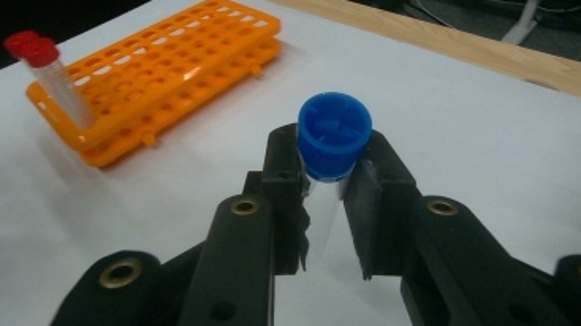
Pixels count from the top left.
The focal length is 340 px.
Q: To make the blue cap seen at (x=334, y=117)'s bounding box enclose the red cap seen at (x=38, y=53) as well, do you extend it on the left or right side?
A: Left
Q: In a top-to-bottom list of what's in the photo, would the blue cap seen at (x=334, y=117) be placed after the red cap seen at (x=38, y=53)?
A: Yes
Q: To pass between the red cap seen at (x=38, y=53) and the blue cap seen at (x=334, y=117) without going around either, which side of the blue cap seen at (x=334, y=117) should the fingers skim past, left or right?
A: Left
Q: Sorting detections by x descending, would the orange rack seen at (x=148, y=78) come before or after an object sitting exactly at the image centre?
A: After
Q: Suppose a sound pulse were emitted from the camera. Which would it hit later, the blue cap seen at (x=334, y=117) or the red cap seen at (x=38, y=53)?
A: The red cap
